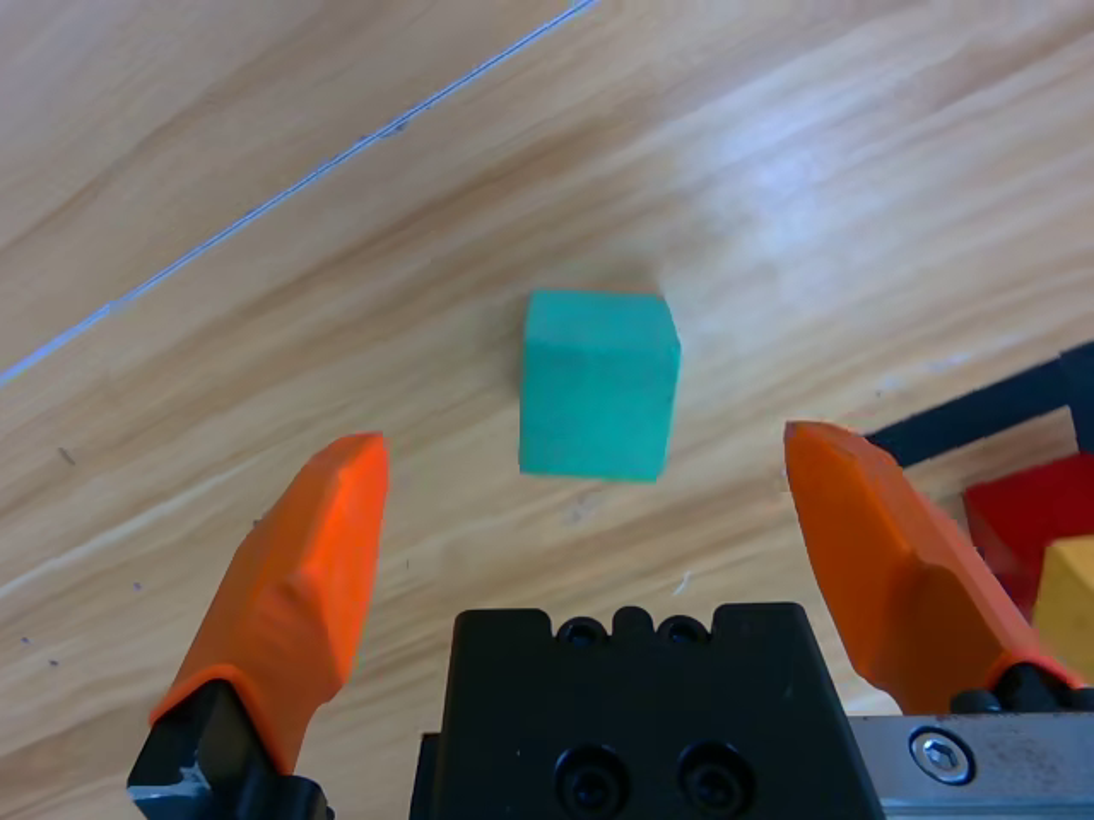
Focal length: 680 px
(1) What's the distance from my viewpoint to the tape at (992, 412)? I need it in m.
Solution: 0.216 m or so.
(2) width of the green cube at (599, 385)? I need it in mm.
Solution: I'd put it at 39 mm.
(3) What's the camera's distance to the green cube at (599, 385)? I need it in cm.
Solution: 17.2 cm from the camera.
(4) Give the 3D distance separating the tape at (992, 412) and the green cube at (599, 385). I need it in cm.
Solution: My estimate is 13.8 cm.
